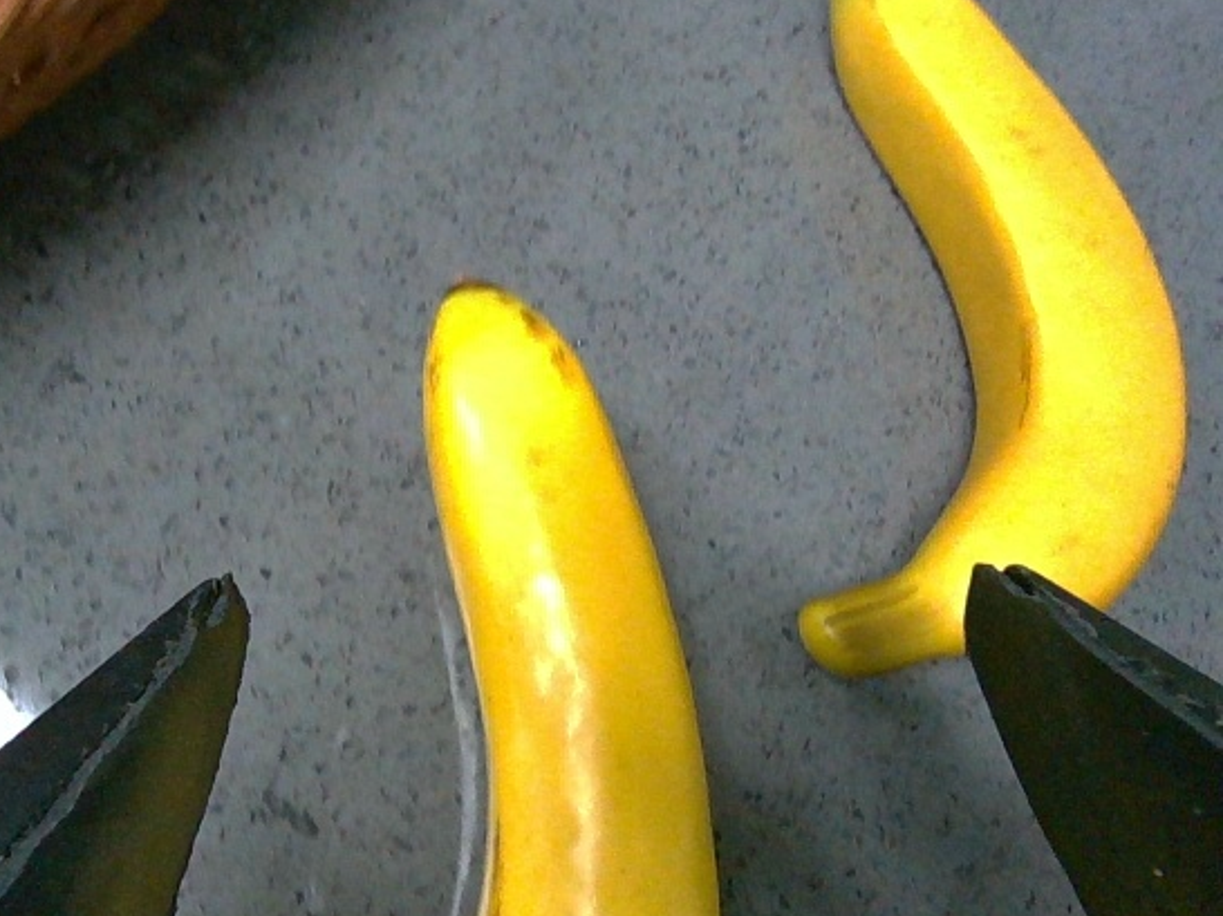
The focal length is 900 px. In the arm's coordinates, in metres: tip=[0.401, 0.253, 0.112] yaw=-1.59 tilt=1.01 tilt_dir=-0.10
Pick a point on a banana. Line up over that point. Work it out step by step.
Banana: pixel (599, 825)
Going straight down, the gripper lands at: (513, 668)
Error right in the image ≈ 0.012 m
Error up in the image ≈ -0.022 m
Image right, in the arm's axes = (cos(yaw), sin(yaw)) = (cos(-1.59), sin(-1.59)) = (-0.019, -1.000)
Image up, in the arm's axes = (-sin(yaw), cos(yaw)) = (1.000, -0.019)
Move = error right × image right + error up × image up = 0.012 × (-0.019, -1.000) + (-0.022) × (1.000, -0.019) = (-0.022, -0.012) m
Goal = tip + move = (0.401, 0.253) + (-0.022, -0.012) = (0.379, 0.241) m
Length of the move = √((-0.022)² + (-0.012)²) = 0.025 m
Lined up already (within 0.02 m)? 0.025 ≥ 0.02, so no
